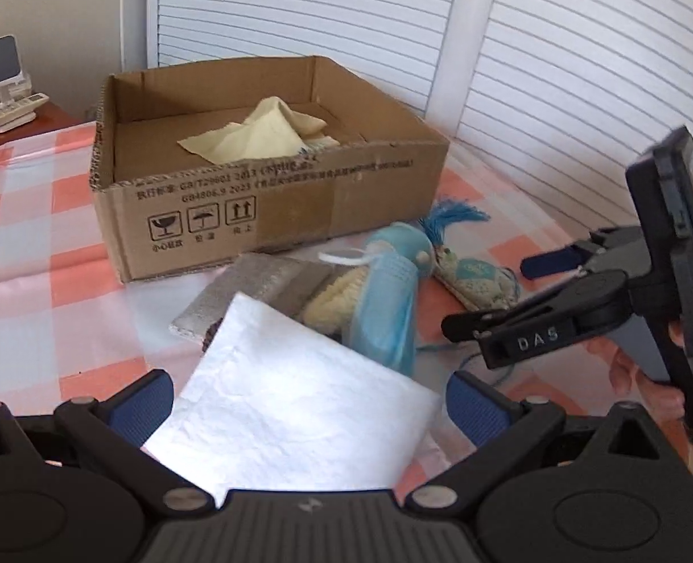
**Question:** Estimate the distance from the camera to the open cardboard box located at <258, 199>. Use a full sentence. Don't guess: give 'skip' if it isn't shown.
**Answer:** From where the picture was taken, the open cardboard box located at <258, 199> is about 262 millimetres away.

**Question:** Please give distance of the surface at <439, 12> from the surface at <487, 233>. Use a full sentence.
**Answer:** The actual distance between the surface at <439, 12> and the surface at <487, 233> is close to 353 millimetres.

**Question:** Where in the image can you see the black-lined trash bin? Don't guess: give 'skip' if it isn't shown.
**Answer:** skip

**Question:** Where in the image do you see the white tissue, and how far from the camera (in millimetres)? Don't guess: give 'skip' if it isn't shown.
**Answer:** <298, 404>, 175 millimetres

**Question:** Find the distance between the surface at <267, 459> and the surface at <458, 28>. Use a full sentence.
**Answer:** From the surface at <267, 459> to the surface at <458, 28> it is 523 millimetres.

